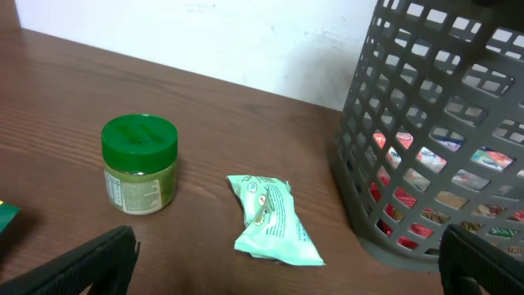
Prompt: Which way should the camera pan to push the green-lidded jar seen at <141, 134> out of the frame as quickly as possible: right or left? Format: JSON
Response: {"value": "right"}

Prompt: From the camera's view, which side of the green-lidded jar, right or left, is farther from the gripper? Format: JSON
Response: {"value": "left"}

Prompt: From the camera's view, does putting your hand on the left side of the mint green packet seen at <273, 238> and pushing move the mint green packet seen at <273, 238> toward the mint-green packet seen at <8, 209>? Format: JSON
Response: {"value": "no"}

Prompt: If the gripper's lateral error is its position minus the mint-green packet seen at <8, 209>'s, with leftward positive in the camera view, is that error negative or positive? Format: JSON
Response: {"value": "negative"}

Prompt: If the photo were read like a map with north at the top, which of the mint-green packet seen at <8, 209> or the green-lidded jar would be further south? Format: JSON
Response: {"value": "the mint-green packet"}

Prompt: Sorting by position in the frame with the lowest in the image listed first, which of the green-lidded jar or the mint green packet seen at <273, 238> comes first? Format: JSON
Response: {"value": "the mint green packet"}

